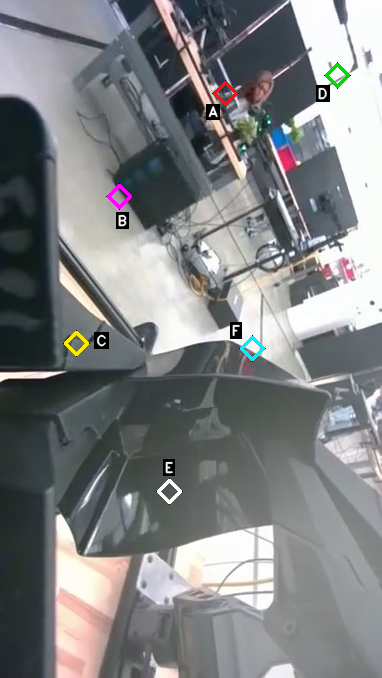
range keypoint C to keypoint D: 498cm.
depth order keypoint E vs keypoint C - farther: Keypoint E.
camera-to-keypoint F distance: 405cm.
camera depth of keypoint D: 373cm.
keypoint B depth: 263cm.
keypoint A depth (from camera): 276cm.
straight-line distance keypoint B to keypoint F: 225cm.
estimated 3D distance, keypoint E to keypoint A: 336cm.
